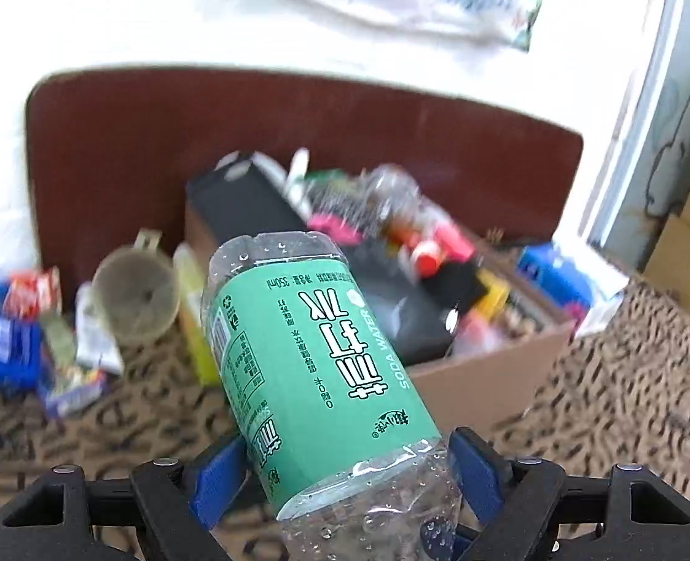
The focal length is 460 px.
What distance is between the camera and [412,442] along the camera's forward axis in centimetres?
11.1

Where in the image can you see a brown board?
(112, 160)

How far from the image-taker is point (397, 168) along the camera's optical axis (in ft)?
1.837

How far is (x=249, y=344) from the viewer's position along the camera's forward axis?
0.125 metres

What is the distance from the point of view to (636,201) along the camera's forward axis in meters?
1.049

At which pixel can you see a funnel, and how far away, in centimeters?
(137, 295), 40.1 centimeters

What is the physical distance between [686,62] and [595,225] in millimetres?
571

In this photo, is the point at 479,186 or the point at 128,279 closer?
the point at 128,279

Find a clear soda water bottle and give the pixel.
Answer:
(308, 356)

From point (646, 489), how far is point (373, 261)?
24.6cm

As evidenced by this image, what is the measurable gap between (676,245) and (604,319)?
918mm

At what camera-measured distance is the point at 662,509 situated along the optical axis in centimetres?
6.5

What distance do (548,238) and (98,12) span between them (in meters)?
0.800

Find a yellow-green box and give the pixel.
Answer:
[195,313]

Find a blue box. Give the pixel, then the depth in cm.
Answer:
(11, 346), 28.5 cm

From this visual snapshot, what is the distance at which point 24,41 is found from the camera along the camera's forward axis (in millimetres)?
288

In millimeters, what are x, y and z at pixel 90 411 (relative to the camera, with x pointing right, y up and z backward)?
(-204, -100, -316)

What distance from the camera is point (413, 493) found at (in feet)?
0.353

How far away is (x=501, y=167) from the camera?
65.4 cm

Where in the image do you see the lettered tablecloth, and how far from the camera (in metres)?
(20, 435), 0.277 metres

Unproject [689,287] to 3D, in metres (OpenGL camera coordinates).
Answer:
(1.070, 0.010, -1.137)

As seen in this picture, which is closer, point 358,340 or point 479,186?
point 358,340

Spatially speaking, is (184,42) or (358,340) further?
(184,42)
